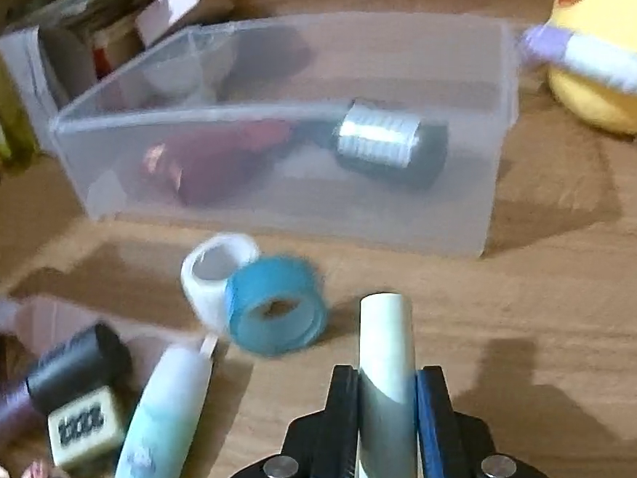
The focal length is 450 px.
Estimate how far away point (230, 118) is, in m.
0.18
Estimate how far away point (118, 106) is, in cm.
25.5
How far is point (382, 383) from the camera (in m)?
0.11
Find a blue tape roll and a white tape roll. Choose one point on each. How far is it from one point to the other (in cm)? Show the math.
Blue tape roll: pixel (282, 278), depth ≈ 15.9 cm
White tape roll: pixel (206, 271), depth ≈ 18.8 cm
Gap in the image plane ≈ 4.2 cm
Depth gap = 18.8 − 15.9 = 2.9 cm
Distance = √(gap in the image plane² + depth gap²) = √(4.2² + 2.9²) = 5.1 cm
